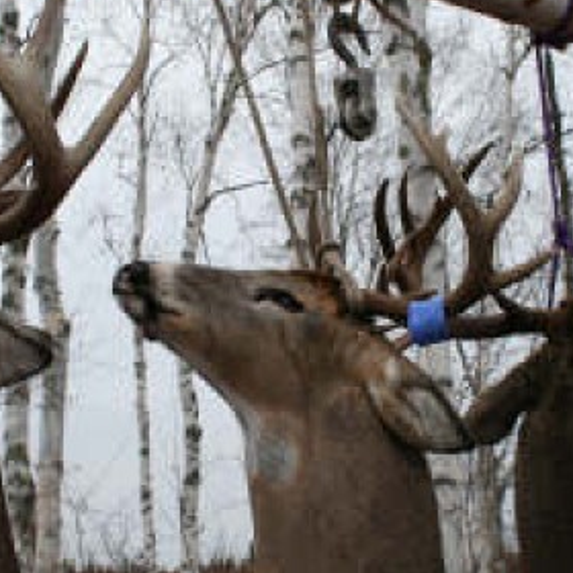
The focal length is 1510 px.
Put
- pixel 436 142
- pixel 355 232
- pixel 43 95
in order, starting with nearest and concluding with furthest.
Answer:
pixel 43 95
pixel 436 142
pixel 355 232

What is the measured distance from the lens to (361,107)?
9.10 ft

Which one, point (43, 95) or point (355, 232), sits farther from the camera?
point (355, 232)

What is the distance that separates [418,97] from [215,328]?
3.78 meters

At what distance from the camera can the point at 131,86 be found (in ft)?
7.02

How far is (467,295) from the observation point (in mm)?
2535

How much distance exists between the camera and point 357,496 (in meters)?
2.28

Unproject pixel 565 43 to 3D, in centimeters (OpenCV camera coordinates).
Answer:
(54, -47, 291)

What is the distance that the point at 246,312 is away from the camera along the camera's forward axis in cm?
234

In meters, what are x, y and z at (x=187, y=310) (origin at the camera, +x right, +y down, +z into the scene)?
(-0.15, 0.04, 2.30)

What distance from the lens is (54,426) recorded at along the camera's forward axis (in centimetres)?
1039

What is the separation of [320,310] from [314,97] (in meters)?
0.44

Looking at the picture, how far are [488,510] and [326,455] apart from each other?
30.5 ft

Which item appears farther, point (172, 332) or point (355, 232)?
point (355, 232)

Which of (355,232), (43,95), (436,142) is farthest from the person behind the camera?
(355,232)

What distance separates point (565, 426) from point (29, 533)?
6.77 meters

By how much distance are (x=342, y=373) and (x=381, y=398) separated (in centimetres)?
8

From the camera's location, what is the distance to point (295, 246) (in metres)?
2.65

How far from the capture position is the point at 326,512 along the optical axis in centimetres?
227

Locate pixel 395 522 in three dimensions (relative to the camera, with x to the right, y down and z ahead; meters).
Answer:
(0.17, 0.36, 2.29)

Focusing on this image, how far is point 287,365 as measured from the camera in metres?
2.35

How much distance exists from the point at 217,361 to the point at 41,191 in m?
0.41
